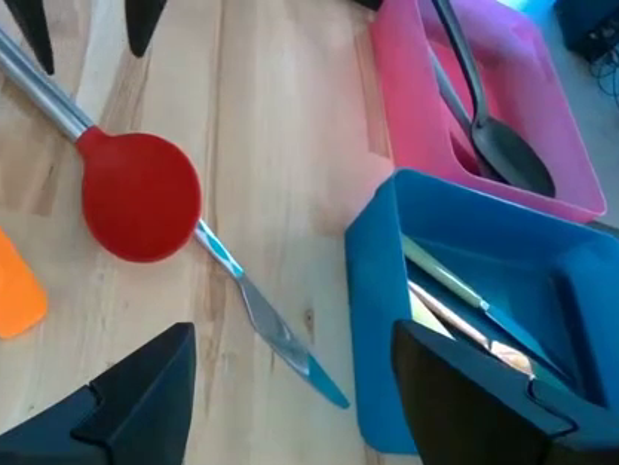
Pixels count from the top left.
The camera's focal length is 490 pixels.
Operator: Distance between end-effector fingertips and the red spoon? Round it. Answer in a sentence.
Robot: The gap from the gripper tips to the red spoon is around 0.20 metres.
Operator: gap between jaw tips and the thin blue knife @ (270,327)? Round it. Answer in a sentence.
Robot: The Euclidean distance from the gripper fingertips to the thin blue knife @ (270,327) is 0.21 metres.
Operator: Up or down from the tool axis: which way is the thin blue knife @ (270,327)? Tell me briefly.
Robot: The gripper should go down.
